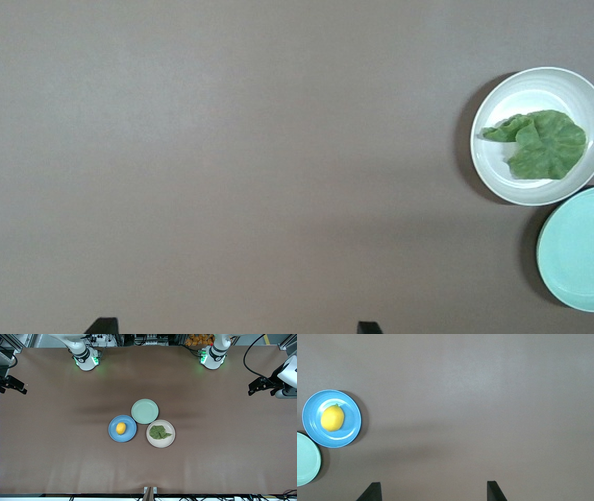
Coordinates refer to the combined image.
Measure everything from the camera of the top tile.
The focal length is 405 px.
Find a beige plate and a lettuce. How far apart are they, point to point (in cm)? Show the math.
Beige plate: pixel (510, 106), depth ≈ 59.0 cm
Lettuce: pixel (541, 142), depth ≈ 58.4 cm
Difference in the image plane ≈ 6.8 cm
Depth difference = 59.0 − 58.4 = 0.6 cm
Total distance = √(difference in the image plane² + depth difference²) = √(6.8² + 0.6²) = 6.8 cm
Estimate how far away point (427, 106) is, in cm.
59.8
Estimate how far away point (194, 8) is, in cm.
58.1
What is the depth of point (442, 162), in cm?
61.0
